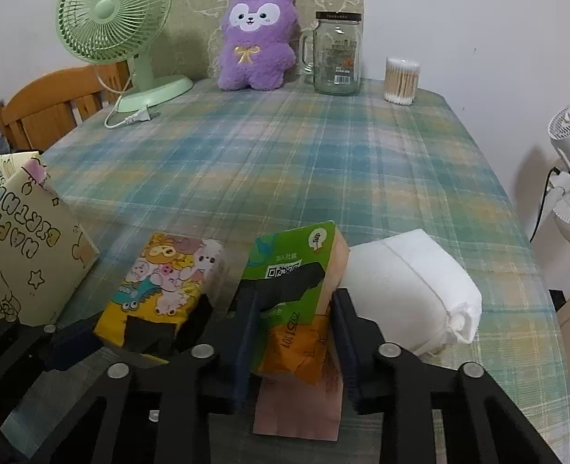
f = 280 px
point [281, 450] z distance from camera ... 10.2cm.
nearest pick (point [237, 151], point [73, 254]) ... Point [73, 254].
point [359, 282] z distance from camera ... 13.1cm.
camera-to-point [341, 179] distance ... 24.2cm.
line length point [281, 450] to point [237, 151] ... 26.6cm.
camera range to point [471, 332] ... 11.1cm.
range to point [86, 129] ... 41.2cm.
